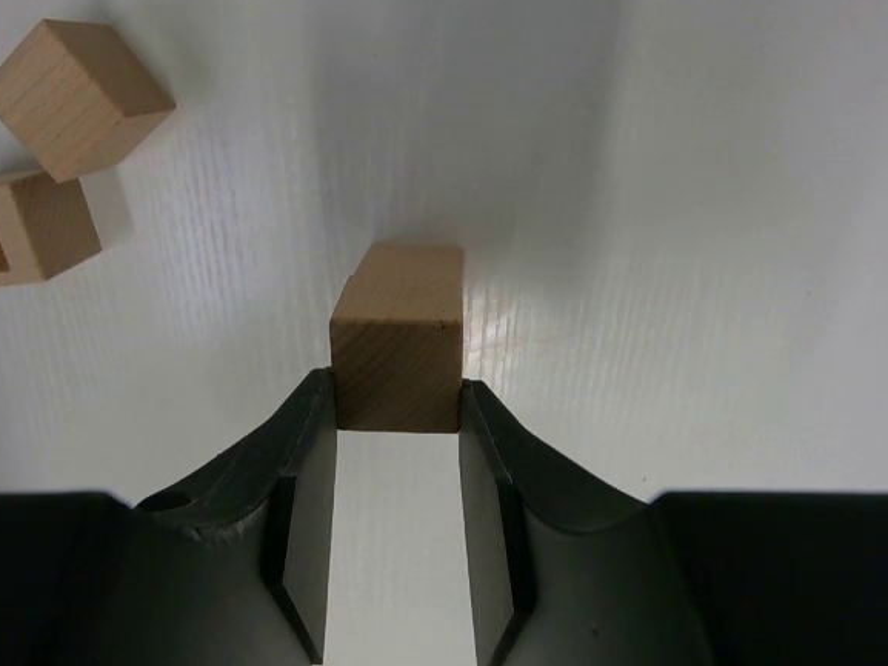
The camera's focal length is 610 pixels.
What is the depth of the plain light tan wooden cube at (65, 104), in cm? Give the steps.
Real size ≈ 3.9 cm
Edges: (23, 143), (128, 47)
Apparent size = √((128 - 23)² + (143 - 47)²) = 142 px
Distance from the camera = focal length · real size / apparent size = 610 · 3.9 / 142 = 16.8 cm
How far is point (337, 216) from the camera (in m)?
0.187
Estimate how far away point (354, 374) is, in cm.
13.6
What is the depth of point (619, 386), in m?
0.197
